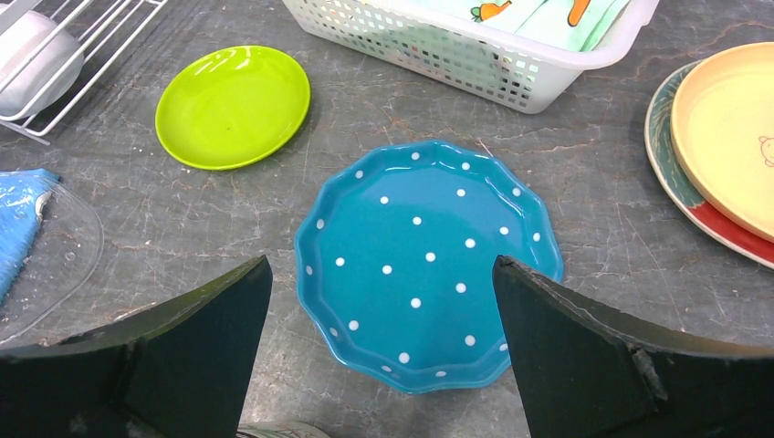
In the comparison between the blue dotted scalloped plate at <425, 209> and the lime-green plate at <232, 109>, the closer to the camera is the blue dotted scalloped plate.
From the lens, the white bowl is about 36.3 cm away.
The span of the lime-green plate at <232, 109> from edge to edge is 15.0 cm.
